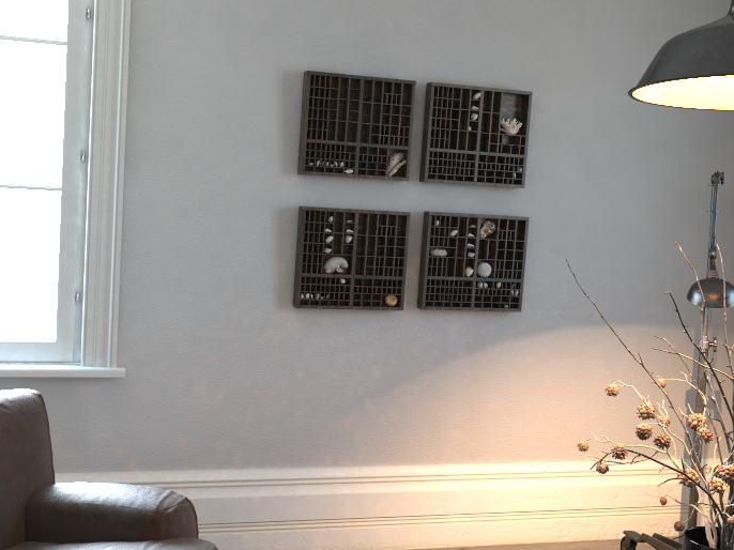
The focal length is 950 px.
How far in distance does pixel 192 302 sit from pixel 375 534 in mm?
1262

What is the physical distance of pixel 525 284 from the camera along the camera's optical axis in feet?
13.9

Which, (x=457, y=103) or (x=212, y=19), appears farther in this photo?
(x=457, y=103)

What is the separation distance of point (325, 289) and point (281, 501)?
2.92ft

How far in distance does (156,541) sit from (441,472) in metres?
1.75

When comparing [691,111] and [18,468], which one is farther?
[691,111]

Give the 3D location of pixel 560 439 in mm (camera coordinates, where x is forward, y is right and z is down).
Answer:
(4353, 869, 741)

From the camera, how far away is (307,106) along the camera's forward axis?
12.4 ft

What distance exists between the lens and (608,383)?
14.5ft

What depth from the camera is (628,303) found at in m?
4.43

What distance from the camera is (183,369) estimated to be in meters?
3.76

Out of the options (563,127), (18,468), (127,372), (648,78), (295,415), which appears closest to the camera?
(648,78)

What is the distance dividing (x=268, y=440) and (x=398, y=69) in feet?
5.38

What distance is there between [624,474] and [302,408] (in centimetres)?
157

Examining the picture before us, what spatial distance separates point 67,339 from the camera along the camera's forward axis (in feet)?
12.0

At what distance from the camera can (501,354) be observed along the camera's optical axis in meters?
4.23

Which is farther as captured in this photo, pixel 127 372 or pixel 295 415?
pixel 295 415

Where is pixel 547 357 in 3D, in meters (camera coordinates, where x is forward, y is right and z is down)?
(4.31, 0.80, 0.37)

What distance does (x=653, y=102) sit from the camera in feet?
6.97

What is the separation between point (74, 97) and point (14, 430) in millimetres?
1398

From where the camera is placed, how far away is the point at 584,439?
4395 millimetres

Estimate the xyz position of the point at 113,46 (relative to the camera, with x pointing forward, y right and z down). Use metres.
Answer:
(3.58, -0.97, -0.88)

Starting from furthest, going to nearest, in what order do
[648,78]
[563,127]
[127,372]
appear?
1. [563,127]
2. [127,372]
3. [648,78]
